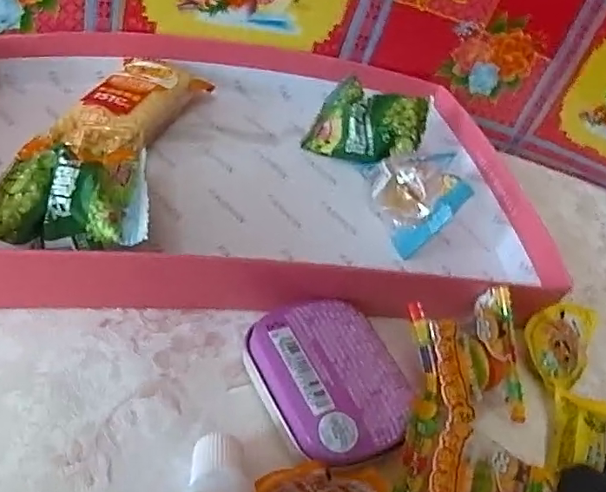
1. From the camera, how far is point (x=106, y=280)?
165 millimetres.
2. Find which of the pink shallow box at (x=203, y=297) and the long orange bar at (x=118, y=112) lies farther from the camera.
The long orange bar.
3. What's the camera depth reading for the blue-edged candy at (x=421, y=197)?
234 millimetres.
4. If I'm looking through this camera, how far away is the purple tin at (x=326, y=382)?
162 millimetres.
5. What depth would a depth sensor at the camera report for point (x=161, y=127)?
262 millimetres.
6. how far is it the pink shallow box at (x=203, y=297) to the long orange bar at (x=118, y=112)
104 millimetres.
